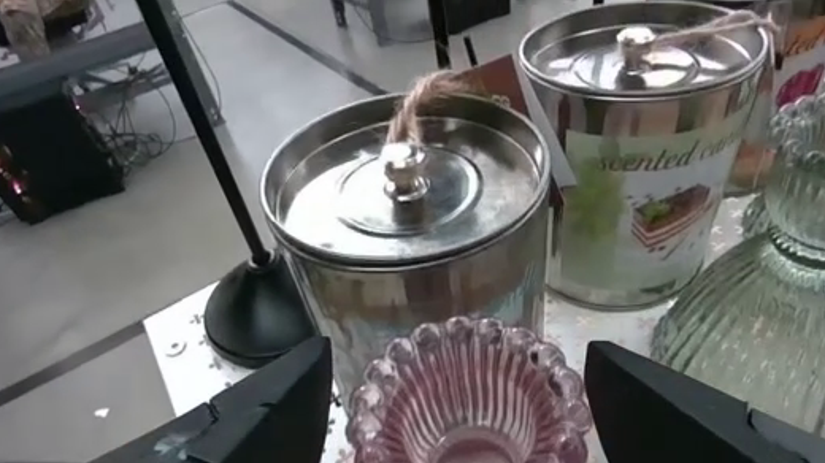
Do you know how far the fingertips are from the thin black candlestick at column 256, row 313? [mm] I'd put it at 127 mm.
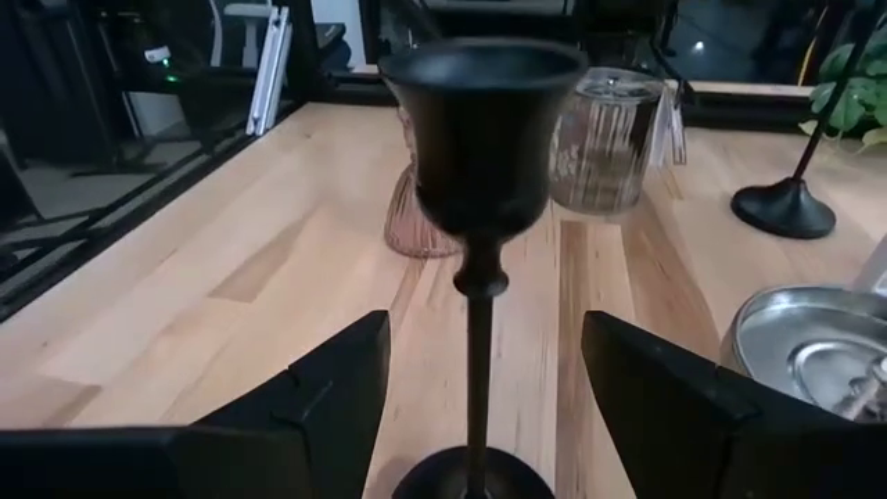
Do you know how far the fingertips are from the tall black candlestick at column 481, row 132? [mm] I'd put it at 61 mm.
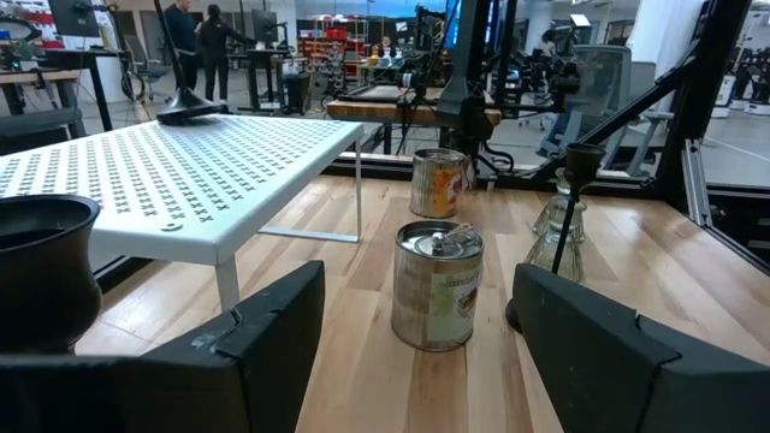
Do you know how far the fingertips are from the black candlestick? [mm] I'd put it at 255 mm.
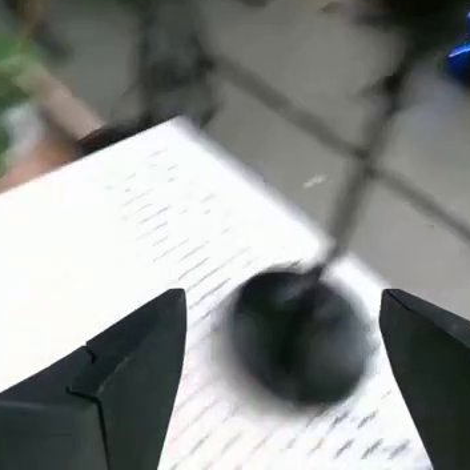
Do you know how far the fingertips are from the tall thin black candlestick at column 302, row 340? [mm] I'd put it at 87 mm.
